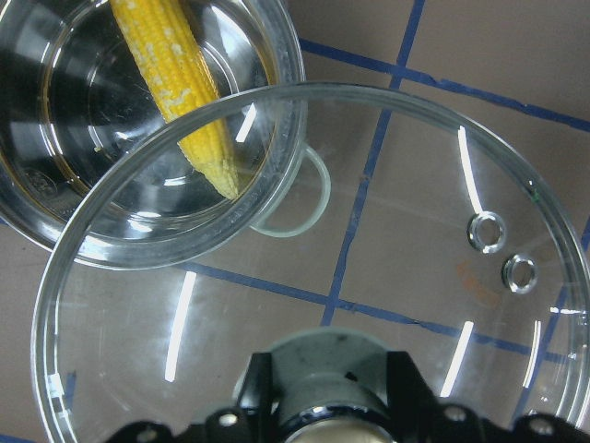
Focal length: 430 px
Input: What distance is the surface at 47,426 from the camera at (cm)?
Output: 17.4 cm
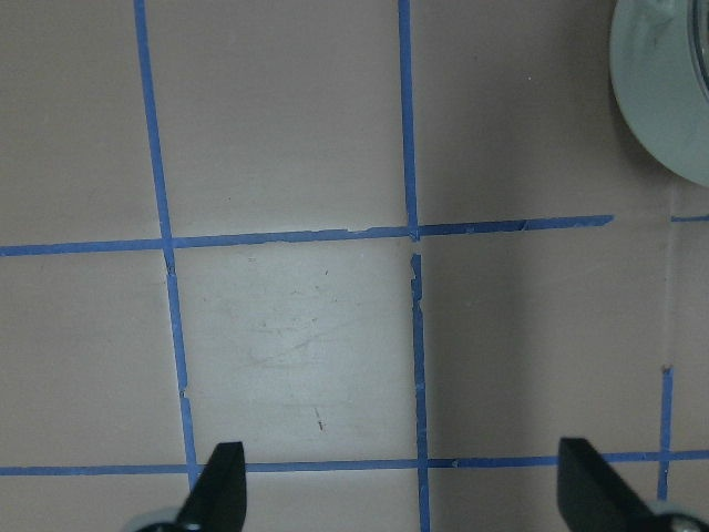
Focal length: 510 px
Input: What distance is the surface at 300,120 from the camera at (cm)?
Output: 46.9 cm
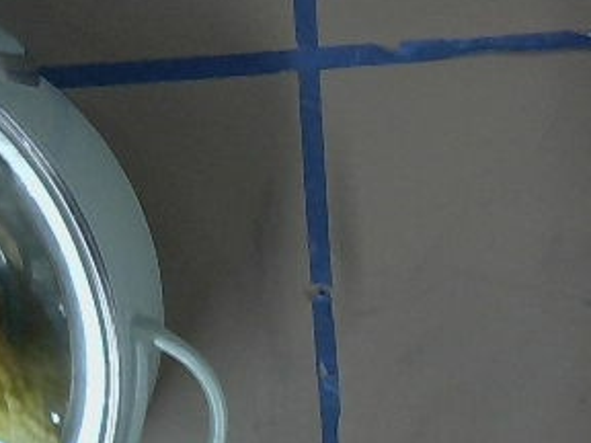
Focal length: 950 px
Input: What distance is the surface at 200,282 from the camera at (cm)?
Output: 44.0 cm
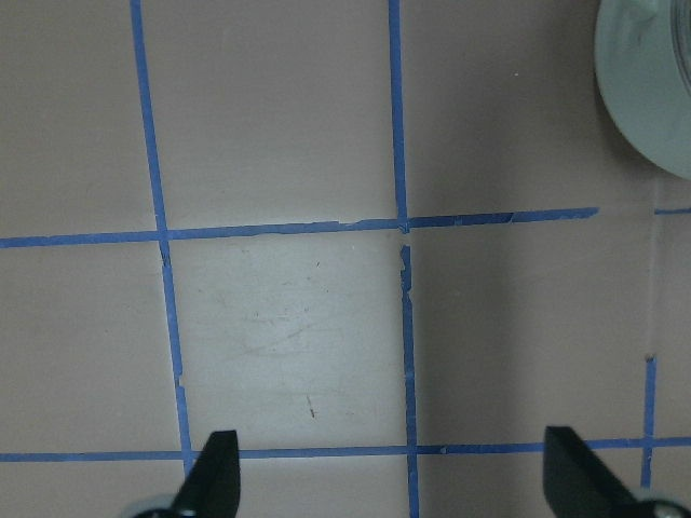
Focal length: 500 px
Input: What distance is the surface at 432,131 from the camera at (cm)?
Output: 46.4 cm
